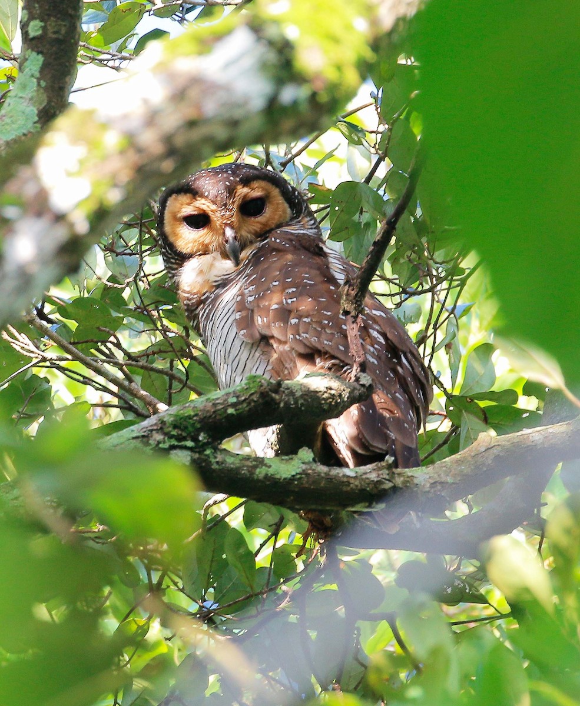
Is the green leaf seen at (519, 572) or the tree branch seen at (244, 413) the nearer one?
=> the green leaf
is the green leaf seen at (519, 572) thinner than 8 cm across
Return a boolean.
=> true
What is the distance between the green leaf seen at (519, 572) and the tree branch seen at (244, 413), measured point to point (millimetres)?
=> 341 mm
